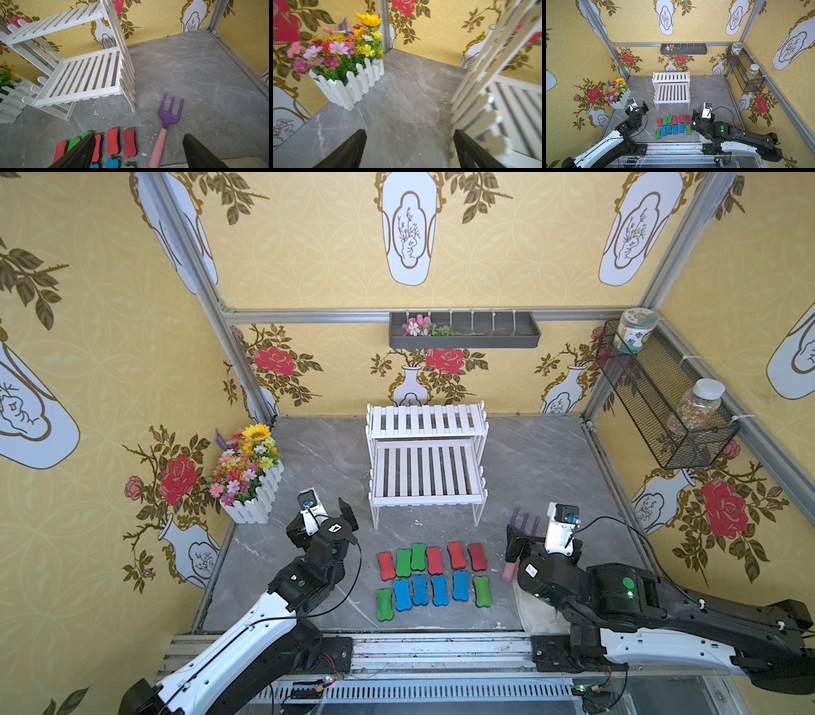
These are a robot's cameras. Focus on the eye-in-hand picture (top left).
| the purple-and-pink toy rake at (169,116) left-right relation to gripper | right |
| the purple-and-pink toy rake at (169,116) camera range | 31.3 centimeters |
